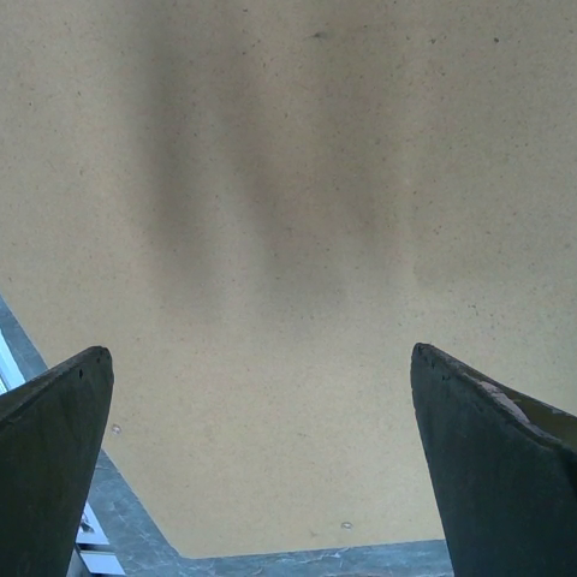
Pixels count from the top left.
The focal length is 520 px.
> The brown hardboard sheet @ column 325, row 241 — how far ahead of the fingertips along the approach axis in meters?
Approximately 0.04 m.
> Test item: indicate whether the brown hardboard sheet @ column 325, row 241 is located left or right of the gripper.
Right, as far as I can tell.
